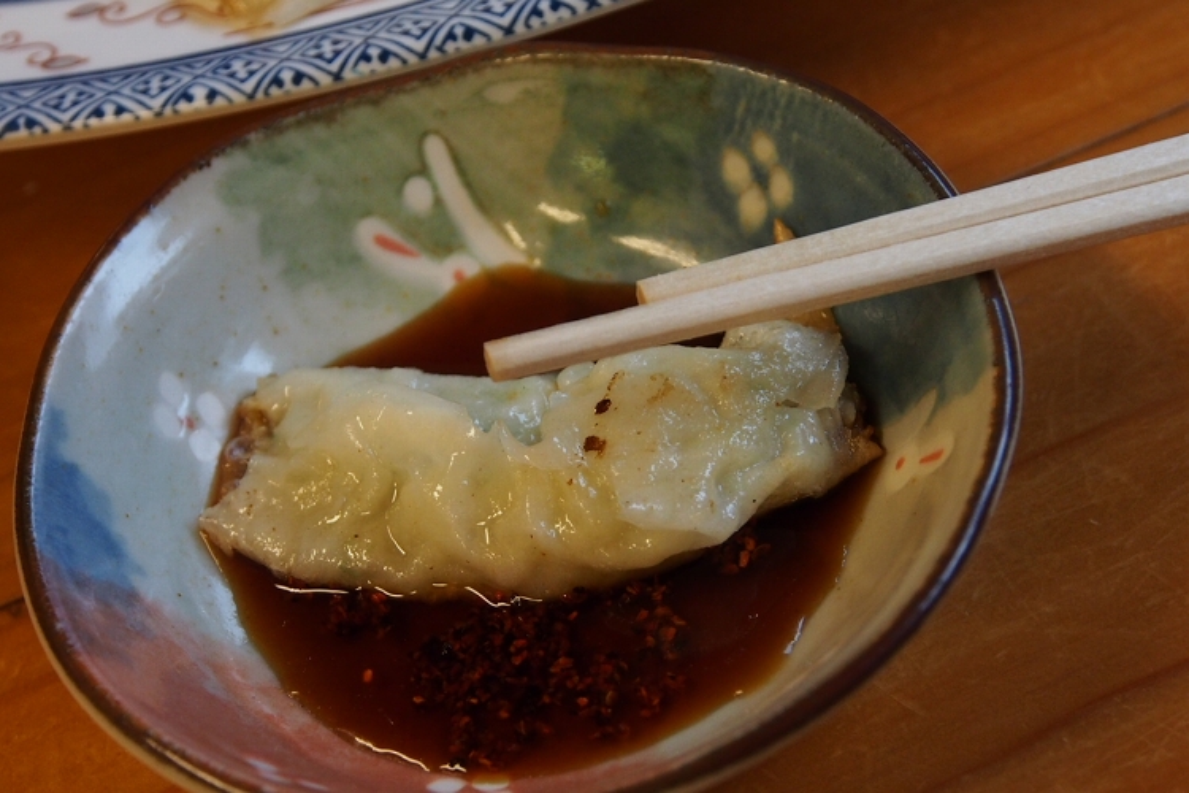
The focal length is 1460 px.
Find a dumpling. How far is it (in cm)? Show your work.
Pixel: (533, 465)
Opposite edges: (200, 517), (861, 427)
Size in pixels = sqrt((861 - 200)^2 + (517 - 427)^2) = 667 px
Actual size ≈ 8.2 cm
Distance from the camera = focal length * actual size / size in pixels = 1460 * 8.2 / 667 = 17.9 cm
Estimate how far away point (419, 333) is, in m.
0.214
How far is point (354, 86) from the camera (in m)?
0.212
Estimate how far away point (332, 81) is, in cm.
21.2
